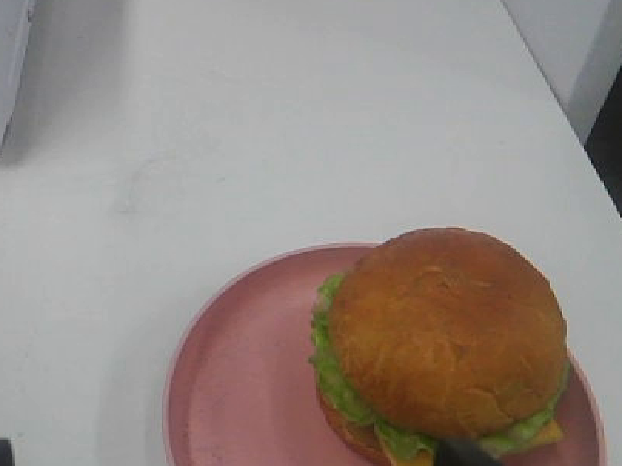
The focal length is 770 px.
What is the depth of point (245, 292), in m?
0.42
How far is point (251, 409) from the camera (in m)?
0.39
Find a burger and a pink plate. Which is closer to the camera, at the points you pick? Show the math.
Burger: pixel (442, 332), depth ≈ 30.4 cm
Pink plate: pixel (240, 460), depth ≈ 37.6 cm
Depths: 30.4 < 37.6
Closer to the camera: burger
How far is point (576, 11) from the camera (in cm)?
53.6
